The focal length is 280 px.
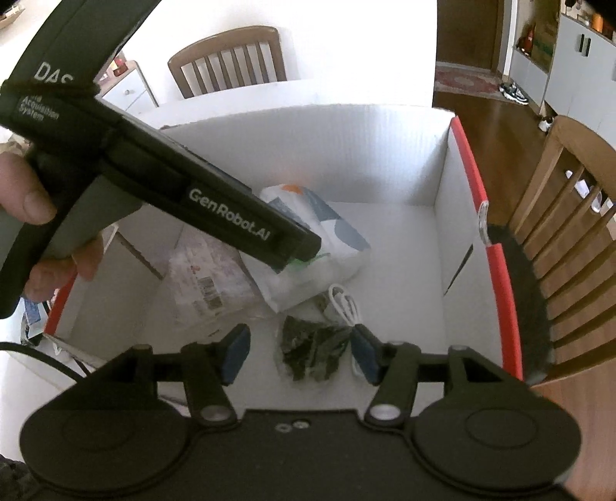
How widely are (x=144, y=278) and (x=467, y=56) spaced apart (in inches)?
118.37

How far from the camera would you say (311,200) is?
22.8cm

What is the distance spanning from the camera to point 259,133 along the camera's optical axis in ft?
0.746

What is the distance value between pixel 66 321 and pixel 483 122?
2176mm

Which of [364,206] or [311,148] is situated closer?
[311,148]

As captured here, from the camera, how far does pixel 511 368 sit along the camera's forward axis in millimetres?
92

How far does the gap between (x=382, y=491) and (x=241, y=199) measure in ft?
0.292

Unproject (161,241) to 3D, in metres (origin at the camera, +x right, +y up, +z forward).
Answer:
(-0.144, 0.022, 0.269)

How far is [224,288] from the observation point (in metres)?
0.215

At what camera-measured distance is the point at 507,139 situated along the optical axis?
137.7cm

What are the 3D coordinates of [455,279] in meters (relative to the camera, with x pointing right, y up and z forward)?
(0.109, -0.011, 0.183)

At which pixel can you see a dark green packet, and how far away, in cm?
[308,353], 19.1 cm

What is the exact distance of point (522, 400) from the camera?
4.9 cm

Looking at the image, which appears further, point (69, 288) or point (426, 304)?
point (426, 304)

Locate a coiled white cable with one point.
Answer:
[345,305]

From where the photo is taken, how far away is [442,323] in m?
0.207

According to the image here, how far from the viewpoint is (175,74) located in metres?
0.884

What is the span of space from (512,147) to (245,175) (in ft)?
6.116

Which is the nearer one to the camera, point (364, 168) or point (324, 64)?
point (364, 168)

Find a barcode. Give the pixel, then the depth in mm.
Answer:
[208,285], 213 mm
